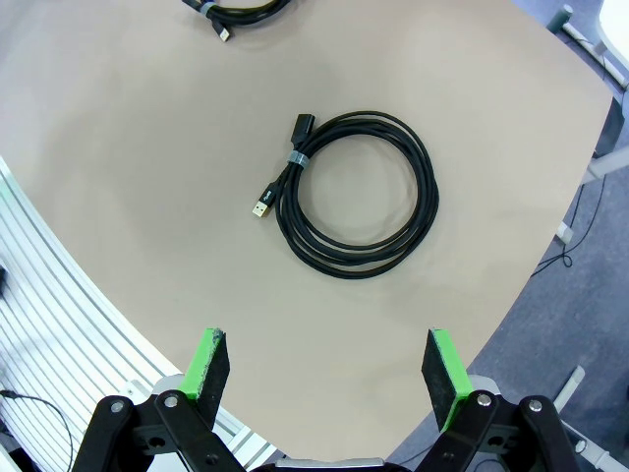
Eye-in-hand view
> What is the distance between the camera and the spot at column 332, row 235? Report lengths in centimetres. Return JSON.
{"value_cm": 33.6}
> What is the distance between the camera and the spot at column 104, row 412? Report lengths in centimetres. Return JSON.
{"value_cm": 7.6}
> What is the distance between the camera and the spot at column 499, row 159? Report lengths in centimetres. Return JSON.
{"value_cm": 32.8}
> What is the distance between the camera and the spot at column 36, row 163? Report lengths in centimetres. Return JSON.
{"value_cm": 36.7}
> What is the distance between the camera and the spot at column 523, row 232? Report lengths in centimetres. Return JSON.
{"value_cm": 32.3}
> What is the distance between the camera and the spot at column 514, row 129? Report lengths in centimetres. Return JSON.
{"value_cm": 32.9}
